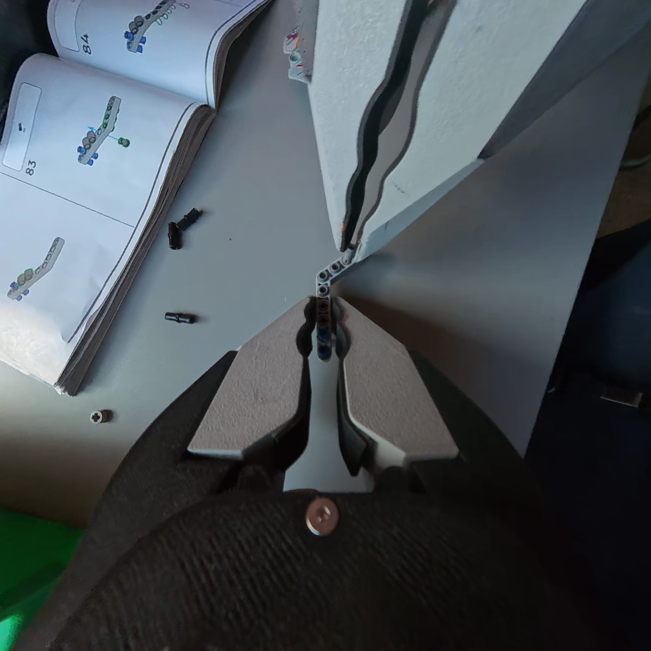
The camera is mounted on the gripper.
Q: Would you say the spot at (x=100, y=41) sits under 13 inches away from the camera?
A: yes
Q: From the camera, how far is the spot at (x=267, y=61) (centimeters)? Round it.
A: Looks like 18 centimeters.
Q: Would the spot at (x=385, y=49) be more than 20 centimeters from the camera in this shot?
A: no
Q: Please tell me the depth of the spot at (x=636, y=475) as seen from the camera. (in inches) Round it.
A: 5 inches or so.
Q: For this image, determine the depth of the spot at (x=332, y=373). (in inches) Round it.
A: 6 inches or so.
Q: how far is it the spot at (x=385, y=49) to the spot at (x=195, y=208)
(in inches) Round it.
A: My estimate is 5 inches.
